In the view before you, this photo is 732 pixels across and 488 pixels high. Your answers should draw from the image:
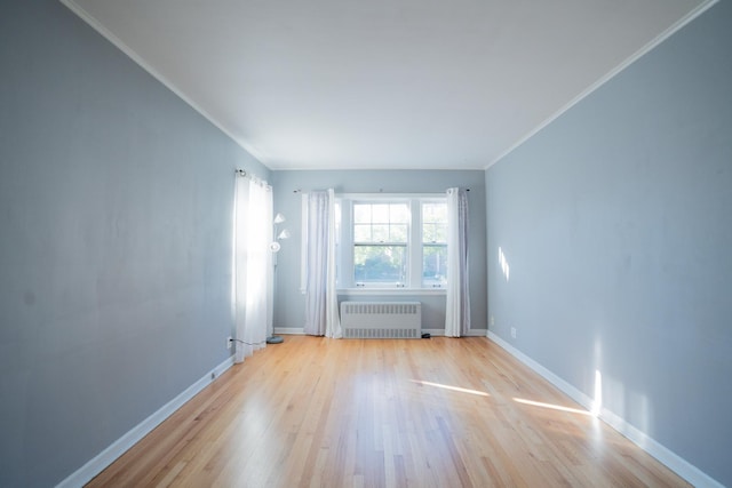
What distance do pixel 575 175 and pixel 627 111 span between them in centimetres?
68

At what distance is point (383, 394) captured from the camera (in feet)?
10.0

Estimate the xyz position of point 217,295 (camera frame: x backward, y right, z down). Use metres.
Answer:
(-3.48, -1.50, 0.52)

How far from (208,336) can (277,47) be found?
2.61 metres

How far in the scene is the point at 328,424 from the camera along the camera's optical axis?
2.53 metres

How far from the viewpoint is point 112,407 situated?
2096 millimetres

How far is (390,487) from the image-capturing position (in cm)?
185

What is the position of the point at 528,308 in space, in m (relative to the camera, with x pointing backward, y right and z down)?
(-3.86, 1.83, 0.72)

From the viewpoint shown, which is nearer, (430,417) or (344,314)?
(430,417)

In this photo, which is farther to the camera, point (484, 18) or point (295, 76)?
point (295, 76)

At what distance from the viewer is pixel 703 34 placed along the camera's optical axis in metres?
1.84

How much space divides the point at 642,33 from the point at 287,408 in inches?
139

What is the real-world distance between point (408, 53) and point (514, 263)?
2.96 meters

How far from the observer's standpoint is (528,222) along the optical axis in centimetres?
387

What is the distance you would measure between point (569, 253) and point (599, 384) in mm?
1093

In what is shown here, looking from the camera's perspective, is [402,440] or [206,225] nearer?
[402,440]

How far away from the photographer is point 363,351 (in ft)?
14.4

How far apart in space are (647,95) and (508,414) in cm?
245

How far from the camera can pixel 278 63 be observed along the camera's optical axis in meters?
2.36

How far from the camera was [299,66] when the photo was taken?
2.39 metres

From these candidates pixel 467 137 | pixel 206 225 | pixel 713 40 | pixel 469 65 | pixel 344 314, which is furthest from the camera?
pixel 344 314

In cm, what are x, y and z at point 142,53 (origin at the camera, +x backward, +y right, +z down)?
(-227, -148, -126)

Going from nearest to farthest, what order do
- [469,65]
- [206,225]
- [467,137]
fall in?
[469,65] < [206,225] < [467,137]
